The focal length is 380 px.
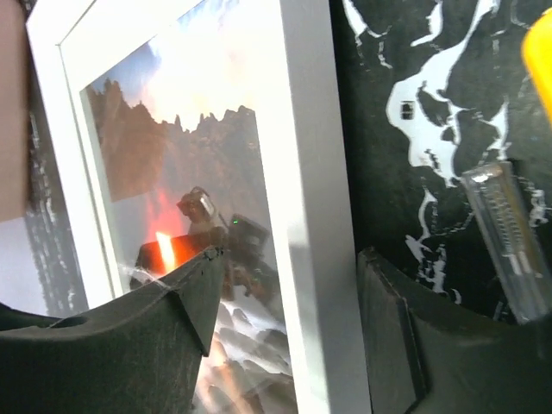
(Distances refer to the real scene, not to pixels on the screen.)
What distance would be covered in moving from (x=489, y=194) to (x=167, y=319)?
0.090 meters

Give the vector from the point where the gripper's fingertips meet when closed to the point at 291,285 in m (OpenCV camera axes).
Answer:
(0.002, 0.012, 0.000)

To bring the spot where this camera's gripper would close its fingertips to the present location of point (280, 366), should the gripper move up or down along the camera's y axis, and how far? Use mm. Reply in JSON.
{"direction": "down", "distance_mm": 66}

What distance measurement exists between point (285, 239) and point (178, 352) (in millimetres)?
62

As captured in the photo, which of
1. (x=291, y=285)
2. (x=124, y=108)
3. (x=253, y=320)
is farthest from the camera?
(x=124, y=108)

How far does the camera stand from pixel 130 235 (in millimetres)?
335

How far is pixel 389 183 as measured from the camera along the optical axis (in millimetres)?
135

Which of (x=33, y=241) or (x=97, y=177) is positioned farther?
(x=33, y=241)

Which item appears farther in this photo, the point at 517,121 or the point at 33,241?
the point at 33,241

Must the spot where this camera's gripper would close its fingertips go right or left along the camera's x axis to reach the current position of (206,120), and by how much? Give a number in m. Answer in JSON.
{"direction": "left", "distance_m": 0.042}

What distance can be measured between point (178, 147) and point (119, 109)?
0.094m

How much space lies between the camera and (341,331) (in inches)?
5.73

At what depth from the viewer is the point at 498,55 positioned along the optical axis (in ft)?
0.329

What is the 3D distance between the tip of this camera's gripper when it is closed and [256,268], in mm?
52

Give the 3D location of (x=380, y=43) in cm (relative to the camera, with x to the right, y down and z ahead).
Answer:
(3.6, -5.7, 12.7)

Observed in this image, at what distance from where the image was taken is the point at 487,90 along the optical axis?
104 mm

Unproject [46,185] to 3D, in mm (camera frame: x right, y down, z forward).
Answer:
(-334, -32, 572)

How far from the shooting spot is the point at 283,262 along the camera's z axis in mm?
152

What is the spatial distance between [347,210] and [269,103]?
4.9 cm

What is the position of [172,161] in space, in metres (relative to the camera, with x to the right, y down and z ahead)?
(-0.067, -0.029, 0.248)

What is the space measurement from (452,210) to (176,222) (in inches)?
7.45

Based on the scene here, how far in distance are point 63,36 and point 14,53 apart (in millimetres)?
185

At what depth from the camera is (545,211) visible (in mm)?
98

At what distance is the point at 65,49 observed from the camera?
36.0 cm

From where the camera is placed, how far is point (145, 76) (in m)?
0.254

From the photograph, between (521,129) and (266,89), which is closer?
(521,129)

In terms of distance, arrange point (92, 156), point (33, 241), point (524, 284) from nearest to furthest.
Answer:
point (524, 284) < point (92, 156) < point (33, 241)
